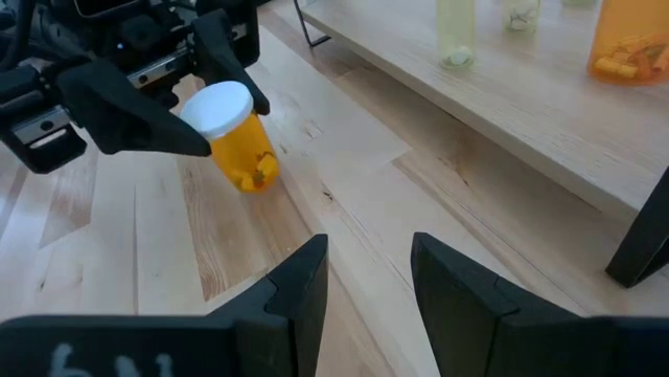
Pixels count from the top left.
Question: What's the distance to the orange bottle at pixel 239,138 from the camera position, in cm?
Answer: About 20.7 cm

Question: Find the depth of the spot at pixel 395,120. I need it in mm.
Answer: About 285 mm

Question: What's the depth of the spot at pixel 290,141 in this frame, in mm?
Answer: About 304 mm

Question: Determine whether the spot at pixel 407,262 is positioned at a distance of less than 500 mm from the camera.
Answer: Yes

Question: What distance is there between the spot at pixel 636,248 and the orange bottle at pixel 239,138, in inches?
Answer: About 8.0 in

